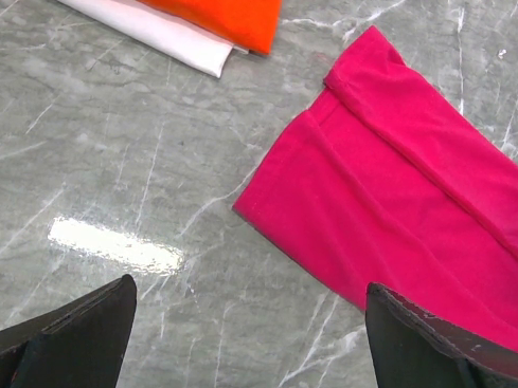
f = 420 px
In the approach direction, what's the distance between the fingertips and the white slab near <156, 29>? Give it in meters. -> 0.268
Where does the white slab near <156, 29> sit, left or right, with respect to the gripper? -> left
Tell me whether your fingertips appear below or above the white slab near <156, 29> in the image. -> below
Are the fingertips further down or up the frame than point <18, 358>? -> up
